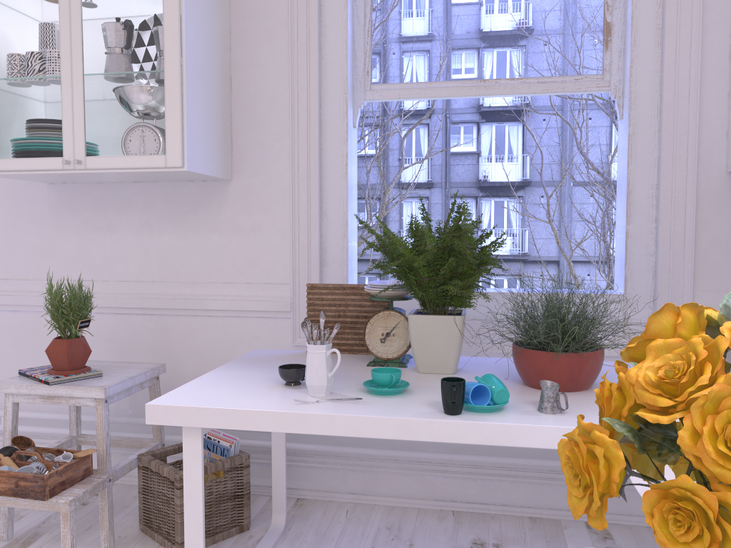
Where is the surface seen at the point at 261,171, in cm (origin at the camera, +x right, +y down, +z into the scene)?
(-41, -40, 248)

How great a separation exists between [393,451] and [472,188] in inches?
143

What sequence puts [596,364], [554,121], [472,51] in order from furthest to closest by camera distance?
[554,121] → [472,51] → [596,364]

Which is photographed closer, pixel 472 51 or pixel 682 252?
pixel 682 252

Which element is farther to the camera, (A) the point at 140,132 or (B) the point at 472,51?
(B) the point at 472,51

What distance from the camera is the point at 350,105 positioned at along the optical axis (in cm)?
248

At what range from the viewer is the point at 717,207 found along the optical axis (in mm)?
2182

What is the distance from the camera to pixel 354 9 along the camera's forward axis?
8.21 ft

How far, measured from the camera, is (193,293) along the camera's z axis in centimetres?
255

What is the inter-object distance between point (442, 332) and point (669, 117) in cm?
116

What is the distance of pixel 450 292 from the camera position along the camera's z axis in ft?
5.93

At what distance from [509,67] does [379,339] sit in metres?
1.21

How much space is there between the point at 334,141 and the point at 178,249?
768 mm

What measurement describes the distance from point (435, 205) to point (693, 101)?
3.54m

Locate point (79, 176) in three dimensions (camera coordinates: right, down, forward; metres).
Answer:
(-1.06, -0.36, 2.35)

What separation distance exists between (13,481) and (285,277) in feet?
3.69

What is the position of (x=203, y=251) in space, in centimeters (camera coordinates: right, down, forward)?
(-65, -9, 254)

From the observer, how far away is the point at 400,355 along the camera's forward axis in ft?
6.34

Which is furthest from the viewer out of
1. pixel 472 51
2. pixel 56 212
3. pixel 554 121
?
pixel 554 121

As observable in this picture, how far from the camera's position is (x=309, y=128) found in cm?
243

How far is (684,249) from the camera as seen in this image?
7.22ft

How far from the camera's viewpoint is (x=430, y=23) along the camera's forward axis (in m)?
2.47

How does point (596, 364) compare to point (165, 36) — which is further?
point (165, 36)
